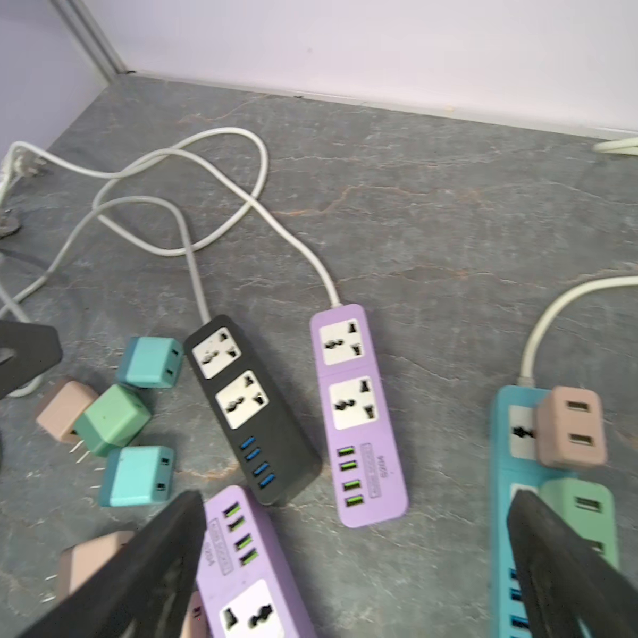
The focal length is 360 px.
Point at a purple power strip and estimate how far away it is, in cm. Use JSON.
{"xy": [372, 499], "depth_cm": 24.9}
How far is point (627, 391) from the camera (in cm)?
28.4
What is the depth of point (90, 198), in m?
0.484
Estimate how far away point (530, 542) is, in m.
0.084
